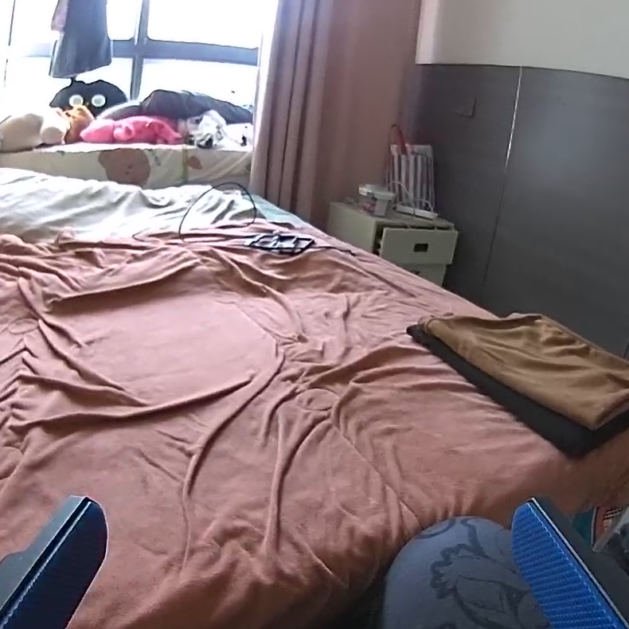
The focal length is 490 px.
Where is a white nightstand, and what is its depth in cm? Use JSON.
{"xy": [422, 247], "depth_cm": 190.3}
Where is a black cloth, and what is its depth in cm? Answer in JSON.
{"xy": [572, 437], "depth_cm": 53.7}
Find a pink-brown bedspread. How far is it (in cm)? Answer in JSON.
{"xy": [254, 419], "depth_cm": 54.6}
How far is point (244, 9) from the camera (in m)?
2.26
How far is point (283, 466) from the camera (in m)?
0.47
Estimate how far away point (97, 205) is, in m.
1.28
